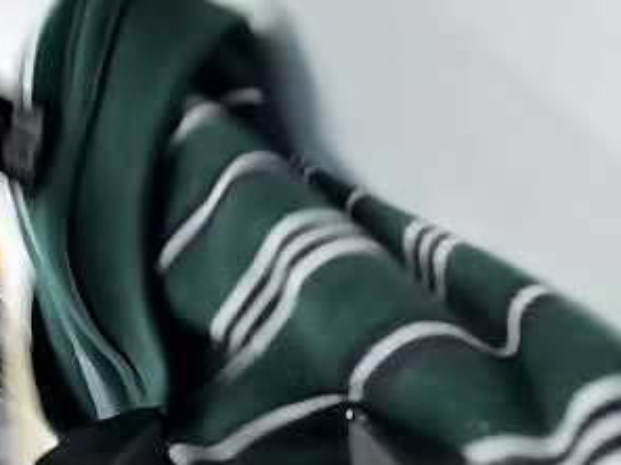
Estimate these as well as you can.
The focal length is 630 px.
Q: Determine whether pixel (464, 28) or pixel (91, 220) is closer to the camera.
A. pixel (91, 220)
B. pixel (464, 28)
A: B
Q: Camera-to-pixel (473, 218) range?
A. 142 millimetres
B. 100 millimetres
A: B
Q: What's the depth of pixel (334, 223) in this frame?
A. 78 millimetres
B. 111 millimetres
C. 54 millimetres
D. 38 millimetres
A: B
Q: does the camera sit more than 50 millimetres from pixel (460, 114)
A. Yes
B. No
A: A
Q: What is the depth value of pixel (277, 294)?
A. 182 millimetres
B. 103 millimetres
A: B
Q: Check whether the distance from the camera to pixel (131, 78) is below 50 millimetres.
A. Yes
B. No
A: B
